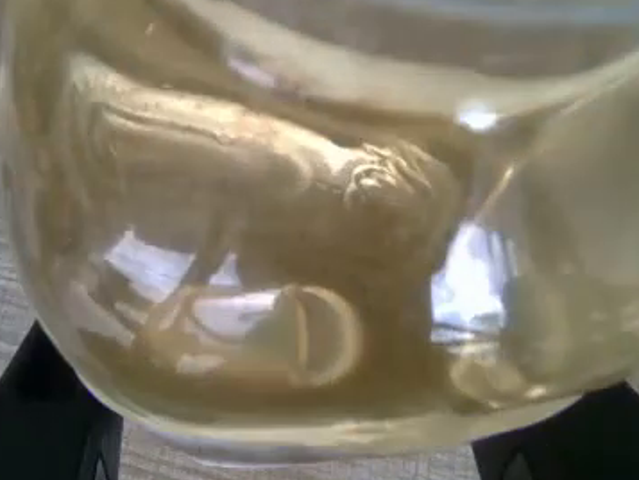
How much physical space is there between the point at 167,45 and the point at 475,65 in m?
0.104

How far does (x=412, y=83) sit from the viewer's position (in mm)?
200

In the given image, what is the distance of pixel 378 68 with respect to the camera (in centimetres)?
19.8

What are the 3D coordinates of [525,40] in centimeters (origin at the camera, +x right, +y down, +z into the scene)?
(7.0, -6.9, 21.6)

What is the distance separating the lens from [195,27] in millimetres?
193

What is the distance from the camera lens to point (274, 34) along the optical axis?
0.197m

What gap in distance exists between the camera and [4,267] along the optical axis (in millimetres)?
163

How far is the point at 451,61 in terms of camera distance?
0.689ft

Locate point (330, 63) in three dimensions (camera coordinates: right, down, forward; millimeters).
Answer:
(3, -58, 196)

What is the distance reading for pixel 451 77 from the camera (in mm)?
204

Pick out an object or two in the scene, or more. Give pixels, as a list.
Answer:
- bottle [376, 199]

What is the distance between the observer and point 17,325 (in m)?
0.156
